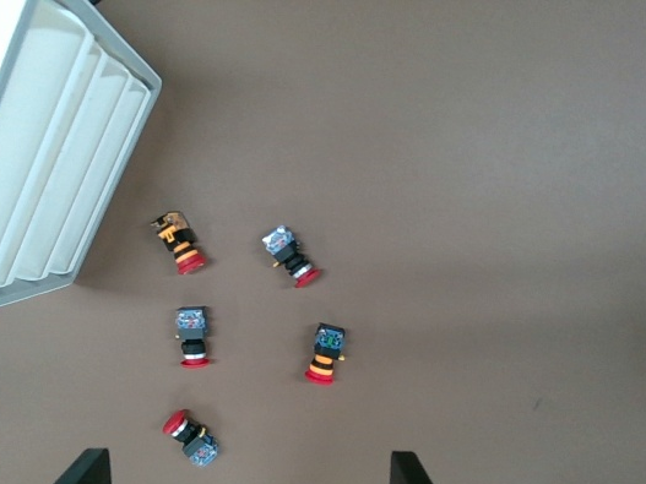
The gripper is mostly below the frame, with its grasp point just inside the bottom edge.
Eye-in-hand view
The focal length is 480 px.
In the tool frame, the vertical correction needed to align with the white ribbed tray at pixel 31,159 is 15.7 cm up.
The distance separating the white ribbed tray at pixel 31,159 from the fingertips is 34.8 cm.
